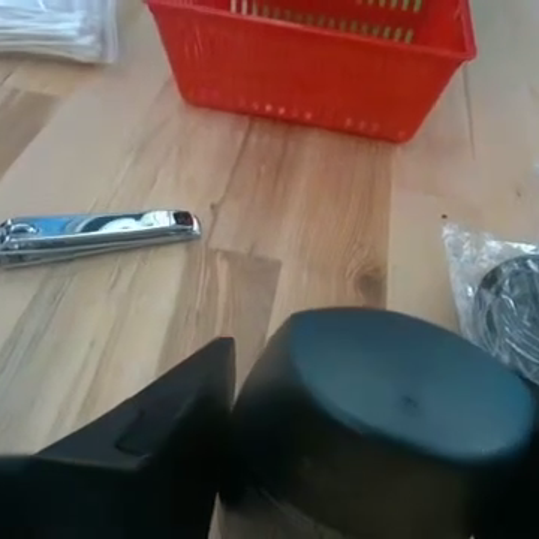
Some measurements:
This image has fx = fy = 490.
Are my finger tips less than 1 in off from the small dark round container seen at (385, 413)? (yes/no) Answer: no
